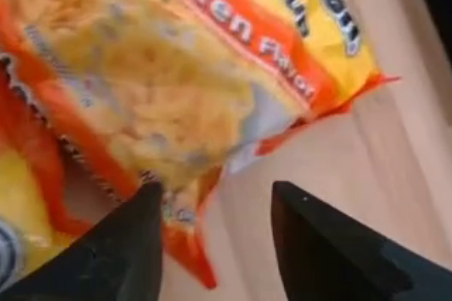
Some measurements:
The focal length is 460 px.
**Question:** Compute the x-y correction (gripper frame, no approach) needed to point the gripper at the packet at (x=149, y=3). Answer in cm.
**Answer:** left: 1.8 cm, up: 4.4 cm

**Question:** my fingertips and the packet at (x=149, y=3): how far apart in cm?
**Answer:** 4.9 cm

